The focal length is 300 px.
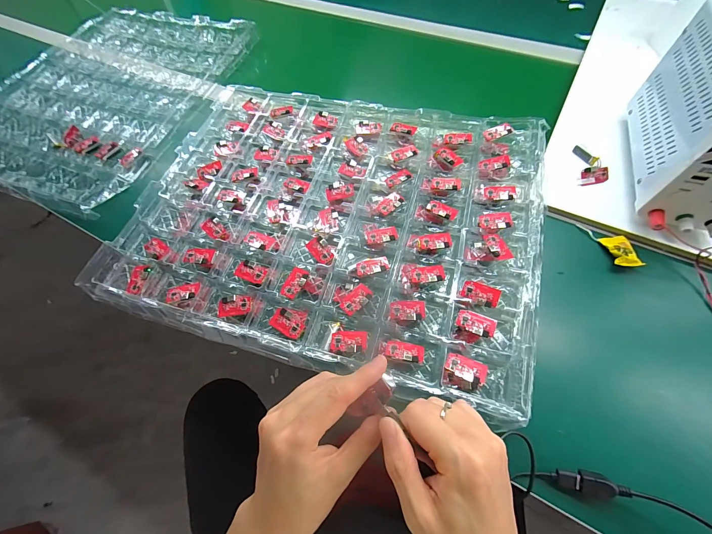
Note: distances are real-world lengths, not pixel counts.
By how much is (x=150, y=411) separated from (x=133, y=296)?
0.910m

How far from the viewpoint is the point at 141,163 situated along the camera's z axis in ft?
1.530

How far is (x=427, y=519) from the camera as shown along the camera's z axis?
0.161 m

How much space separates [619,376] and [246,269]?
0.447m

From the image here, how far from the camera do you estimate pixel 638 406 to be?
0.335 metres

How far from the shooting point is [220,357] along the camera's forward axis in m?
0.984

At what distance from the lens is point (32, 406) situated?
115.0cm

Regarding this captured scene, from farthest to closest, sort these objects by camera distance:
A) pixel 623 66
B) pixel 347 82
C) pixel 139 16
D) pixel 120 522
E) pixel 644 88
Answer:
pixel 347 82 > pixel 120 522 > pixel 139 16 > pixel 623 66 > pixel 644 88

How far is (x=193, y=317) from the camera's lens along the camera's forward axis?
317 mm

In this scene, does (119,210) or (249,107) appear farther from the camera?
(249,107)

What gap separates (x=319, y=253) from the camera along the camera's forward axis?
1.160 ft

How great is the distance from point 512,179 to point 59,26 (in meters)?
1.492

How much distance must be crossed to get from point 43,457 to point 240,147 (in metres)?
1.261

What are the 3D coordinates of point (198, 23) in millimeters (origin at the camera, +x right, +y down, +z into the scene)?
(-322, -499, 623)

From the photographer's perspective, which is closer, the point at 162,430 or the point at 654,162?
the point at 654,162

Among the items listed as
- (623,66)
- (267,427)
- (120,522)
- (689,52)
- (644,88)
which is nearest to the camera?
(267,427)

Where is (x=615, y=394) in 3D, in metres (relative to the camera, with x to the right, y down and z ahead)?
(0.301, 0.148, 0.353)

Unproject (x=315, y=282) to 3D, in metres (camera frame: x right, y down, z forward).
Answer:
(-0.046, 0.018, 0.349)

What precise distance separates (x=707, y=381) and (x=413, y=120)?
446mm

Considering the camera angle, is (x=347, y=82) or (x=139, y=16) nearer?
(x=139, y=16)

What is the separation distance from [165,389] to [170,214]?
2.782 feet

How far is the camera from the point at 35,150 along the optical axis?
48.2 cm

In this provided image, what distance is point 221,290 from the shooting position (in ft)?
1.135
